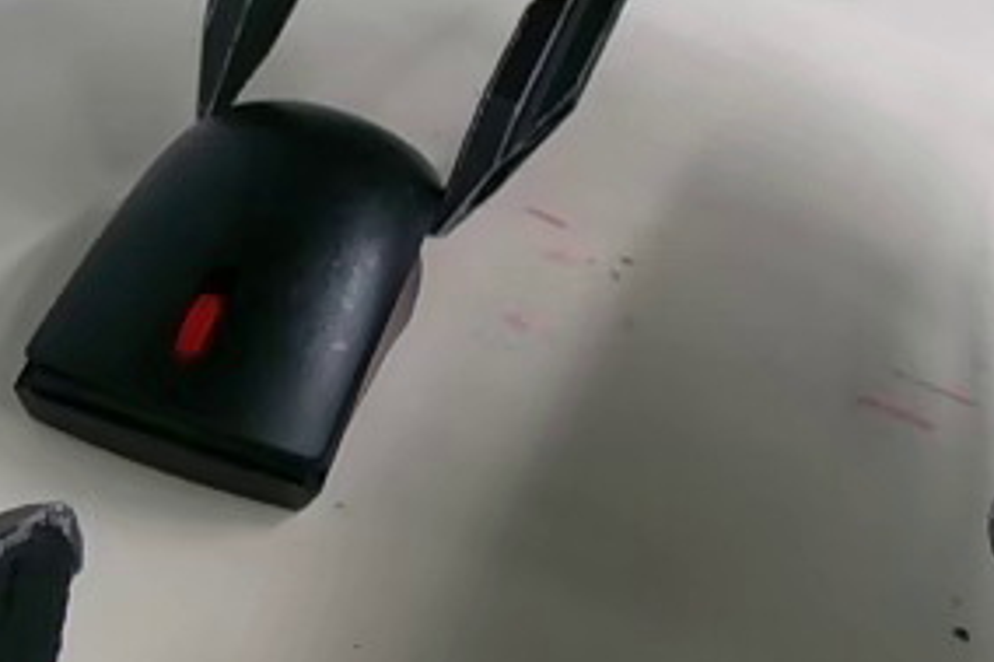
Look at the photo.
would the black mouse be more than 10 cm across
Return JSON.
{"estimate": false}

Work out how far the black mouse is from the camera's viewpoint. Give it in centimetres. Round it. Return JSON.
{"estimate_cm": 25}

